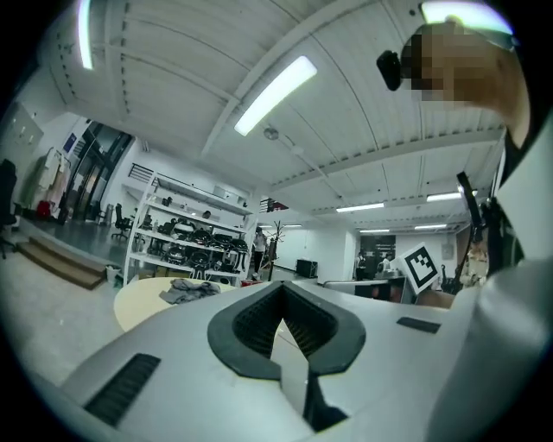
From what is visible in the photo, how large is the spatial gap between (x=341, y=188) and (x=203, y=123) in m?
3.209

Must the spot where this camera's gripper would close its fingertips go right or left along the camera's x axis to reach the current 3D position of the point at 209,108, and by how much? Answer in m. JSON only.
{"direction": "left", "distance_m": 1.016}

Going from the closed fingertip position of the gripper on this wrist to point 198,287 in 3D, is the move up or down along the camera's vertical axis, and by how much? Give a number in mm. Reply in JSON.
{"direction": "down", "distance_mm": 397}

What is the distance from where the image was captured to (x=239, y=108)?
1.449 meters

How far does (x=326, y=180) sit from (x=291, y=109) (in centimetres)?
175.1

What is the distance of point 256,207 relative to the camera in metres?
3.136

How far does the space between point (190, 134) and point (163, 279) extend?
2516 mm

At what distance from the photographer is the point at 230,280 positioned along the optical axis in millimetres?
2451

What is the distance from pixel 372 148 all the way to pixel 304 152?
1.148 m

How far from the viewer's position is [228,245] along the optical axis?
2.190 meters

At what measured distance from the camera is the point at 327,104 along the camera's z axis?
122.0 cm

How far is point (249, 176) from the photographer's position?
10.345 ft

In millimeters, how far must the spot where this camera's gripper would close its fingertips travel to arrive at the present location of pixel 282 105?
1977

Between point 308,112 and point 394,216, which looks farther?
point 394,216

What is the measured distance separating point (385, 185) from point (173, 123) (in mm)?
4473

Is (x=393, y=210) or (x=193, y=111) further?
(x=393, y=210)

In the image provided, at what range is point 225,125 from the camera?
177.4cm

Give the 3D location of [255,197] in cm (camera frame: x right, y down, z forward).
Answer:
(-57.0, -55.7, 318.7)

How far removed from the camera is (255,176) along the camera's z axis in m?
3.258

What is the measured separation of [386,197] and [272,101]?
3.450 meters

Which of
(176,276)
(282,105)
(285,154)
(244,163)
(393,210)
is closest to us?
(282,105)

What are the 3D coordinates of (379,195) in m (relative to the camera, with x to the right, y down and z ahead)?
(2.608, -0.619, 2.828)

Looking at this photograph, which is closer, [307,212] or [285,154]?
[285,154]

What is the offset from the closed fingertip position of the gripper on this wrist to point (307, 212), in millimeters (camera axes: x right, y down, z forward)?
(1040, -298, 4531)

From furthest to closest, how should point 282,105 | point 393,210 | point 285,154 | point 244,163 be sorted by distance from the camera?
1. point 393,210
2. point 244,163
3. point 285,154
4. point 282,105

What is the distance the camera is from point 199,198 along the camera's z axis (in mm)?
2234

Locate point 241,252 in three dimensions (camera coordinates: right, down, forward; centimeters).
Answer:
(-66.7, 60.2, 228.0)
